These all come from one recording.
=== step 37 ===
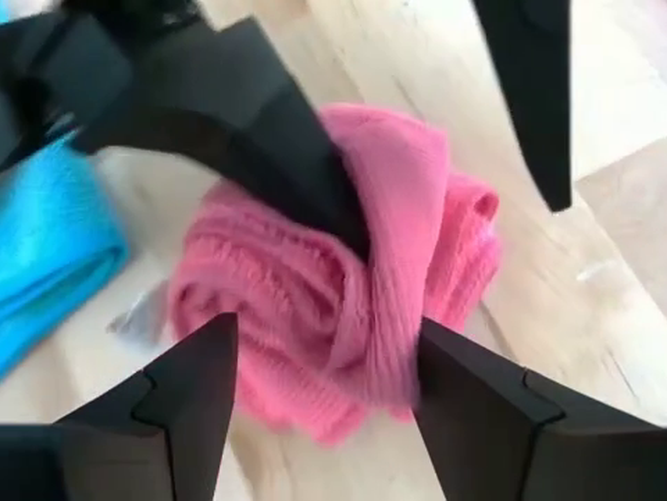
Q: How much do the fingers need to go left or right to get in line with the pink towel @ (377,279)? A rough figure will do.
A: My estimate is 0.01 m to the right.
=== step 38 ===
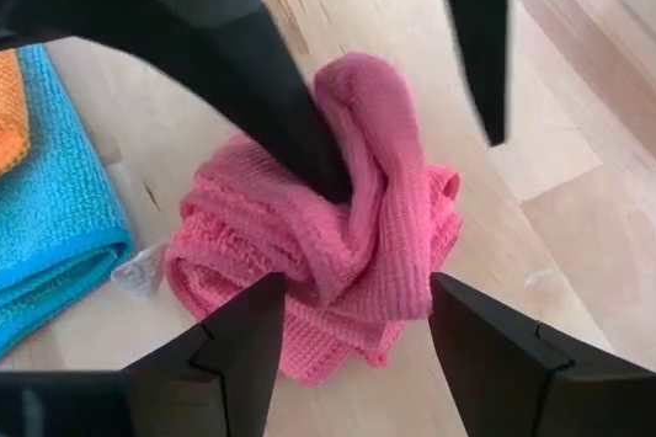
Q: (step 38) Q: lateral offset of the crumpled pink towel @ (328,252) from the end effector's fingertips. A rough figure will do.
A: Around 0.01 m to the left.
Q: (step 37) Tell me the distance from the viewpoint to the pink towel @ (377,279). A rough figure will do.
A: Somewhere near 0.10 m.
